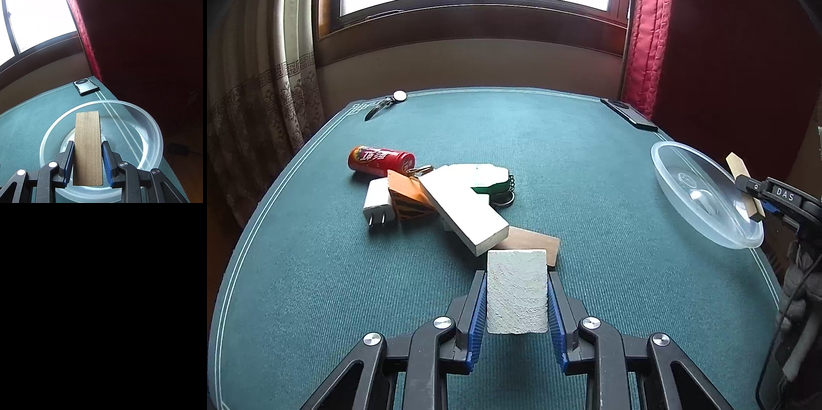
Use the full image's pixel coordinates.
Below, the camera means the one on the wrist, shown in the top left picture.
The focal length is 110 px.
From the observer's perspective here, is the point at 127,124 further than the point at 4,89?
No

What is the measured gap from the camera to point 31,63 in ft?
1.83

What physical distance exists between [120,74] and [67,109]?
0.29 meters

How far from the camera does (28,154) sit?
0.20 metres

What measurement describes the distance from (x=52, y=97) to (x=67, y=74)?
0.28 meters

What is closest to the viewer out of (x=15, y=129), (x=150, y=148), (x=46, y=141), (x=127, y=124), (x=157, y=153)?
(x=157, y=153)

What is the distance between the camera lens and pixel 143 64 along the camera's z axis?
491mm

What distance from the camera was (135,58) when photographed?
0.47 metres

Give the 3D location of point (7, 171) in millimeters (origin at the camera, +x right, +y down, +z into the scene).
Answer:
(-228, 166, 146)

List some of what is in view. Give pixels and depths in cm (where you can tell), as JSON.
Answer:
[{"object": "brown wooden plank", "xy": [87, 146], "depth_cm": 10.6}, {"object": "clear plastic bowl", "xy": [149, 121]}, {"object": "dark phone", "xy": [86, 87], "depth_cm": 42.4}]

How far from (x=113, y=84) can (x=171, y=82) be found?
429 mm

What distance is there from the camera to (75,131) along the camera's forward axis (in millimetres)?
120

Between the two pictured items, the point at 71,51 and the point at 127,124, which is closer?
the point at 127,124

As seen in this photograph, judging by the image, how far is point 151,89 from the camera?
56.6cm

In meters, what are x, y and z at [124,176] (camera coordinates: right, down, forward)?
(0.019, 0.054, 0.064)

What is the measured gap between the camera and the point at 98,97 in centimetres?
36.3

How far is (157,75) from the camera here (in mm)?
542

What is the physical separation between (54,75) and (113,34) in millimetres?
444
